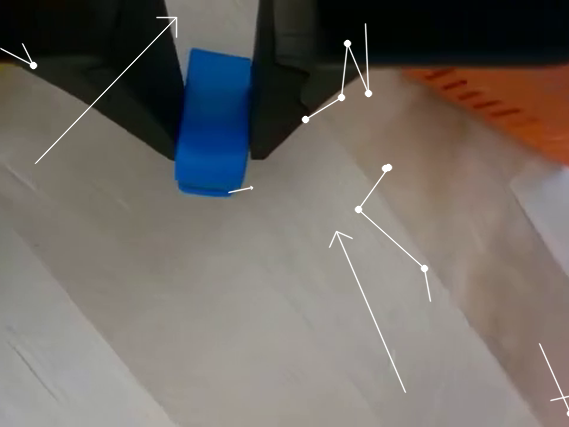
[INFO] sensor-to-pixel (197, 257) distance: 11.2 cm
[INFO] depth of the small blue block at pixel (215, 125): 9.0 cm
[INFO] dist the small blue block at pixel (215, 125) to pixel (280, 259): 4.9 cm
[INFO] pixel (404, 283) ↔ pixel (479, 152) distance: 6.0 cm
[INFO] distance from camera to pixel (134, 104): 7.0 cm
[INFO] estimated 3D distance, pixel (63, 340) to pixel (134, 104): 6.8 cm
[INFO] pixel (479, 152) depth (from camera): 15.3 cm
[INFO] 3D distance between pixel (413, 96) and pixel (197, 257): 9.7 cm
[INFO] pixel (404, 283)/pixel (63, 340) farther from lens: pixel (404, 283)
